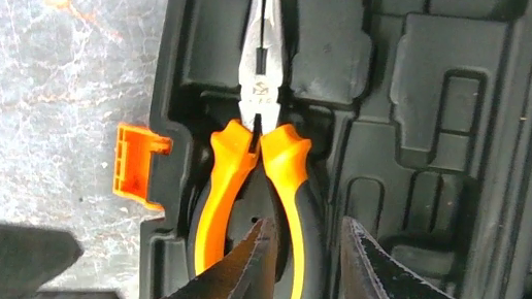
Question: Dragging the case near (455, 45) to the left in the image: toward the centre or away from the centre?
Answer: Toward the centre.

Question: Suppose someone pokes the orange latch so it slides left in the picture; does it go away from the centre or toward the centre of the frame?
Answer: Away from the centre.

